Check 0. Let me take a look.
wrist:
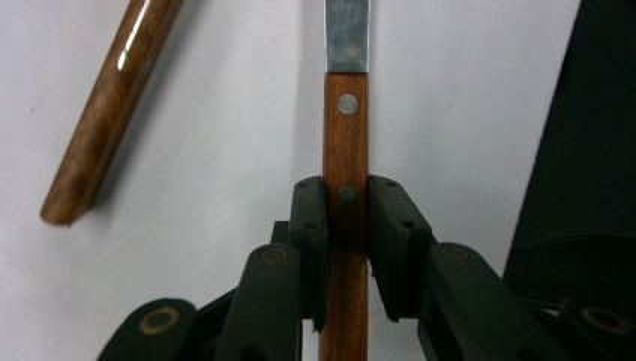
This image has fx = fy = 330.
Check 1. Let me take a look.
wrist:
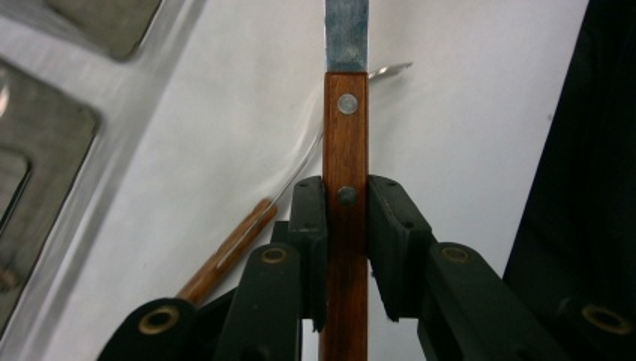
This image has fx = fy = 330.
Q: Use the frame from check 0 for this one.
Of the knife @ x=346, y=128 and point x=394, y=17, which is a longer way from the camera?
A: point x=394, y=17
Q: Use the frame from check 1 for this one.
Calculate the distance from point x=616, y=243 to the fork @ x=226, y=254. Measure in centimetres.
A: 23 centimeters
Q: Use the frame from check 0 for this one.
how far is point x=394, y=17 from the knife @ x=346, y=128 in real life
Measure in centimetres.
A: 5 centimeters
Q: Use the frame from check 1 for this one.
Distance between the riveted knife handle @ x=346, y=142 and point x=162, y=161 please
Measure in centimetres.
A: 13 centimeters
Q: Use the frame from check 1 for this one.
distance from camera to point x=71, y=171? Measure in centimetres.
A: 17 centimeters
